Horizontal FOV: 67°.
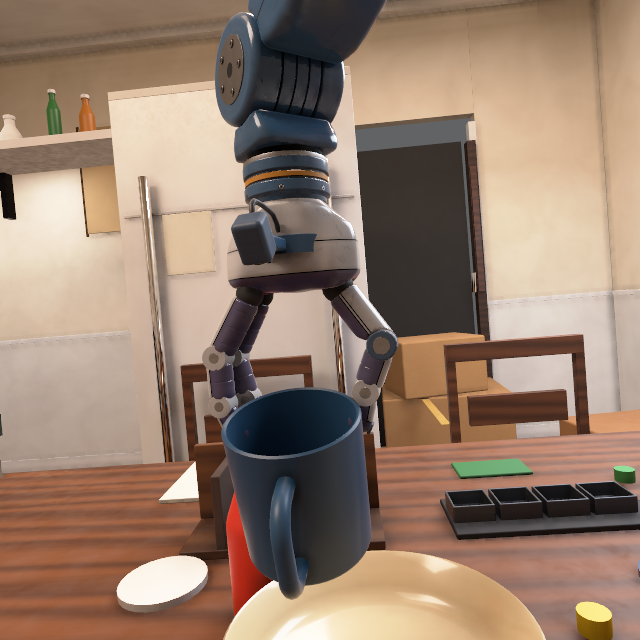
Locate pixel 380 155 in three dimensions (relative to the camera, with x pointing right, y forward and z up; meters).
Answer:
(0.424, 3.417, 1.154)

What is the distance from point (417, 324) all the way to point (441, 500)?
2.790 meters

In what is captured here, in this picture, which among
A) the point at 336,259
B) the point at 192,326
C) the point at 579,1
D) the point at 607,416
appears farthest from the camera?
the point at 579,1

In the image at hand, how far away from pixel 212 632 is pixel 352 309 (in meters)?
0.365

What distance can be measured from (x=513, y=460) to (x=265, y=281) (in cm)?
70.9

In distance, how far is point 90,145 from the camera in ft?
7.200

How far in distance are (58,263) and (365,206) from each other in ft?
7.426

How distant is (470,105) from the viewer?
336.4cm

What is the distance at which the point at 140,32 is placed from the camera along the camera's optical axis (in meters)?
3.383

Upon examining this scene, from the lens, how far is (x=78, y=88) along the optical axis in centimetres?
349.9

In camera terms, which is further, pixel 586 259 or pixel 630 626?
pixel 586 259

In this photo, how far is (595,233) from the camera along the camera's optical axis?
3351mm

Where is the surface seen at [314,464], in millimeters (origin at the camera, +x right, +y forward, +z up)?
(-3, 274, -81)

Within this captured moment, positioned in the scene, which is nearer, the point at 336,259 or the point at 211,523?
the point at 336,259

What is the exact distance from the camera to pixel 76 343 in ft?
11.679

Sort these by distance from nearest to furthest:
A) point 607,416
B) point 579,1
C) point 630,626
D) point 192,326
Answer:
point 630,626
point 192,326
point 607,416
point 579,1

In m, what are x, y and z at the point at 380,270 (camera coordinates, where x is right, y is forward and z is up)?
(0.428, 3.444, 0.350)

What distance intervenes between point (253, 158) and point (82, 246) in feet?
11.998

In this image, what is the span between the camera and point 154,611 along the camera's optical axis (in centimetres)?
51.3

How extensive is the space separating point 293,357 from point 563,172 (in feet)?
8.868

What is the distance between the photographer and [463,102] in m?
3.366

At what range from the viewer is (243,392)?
35.7cm

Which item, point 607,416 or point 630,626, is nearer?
point 630,626
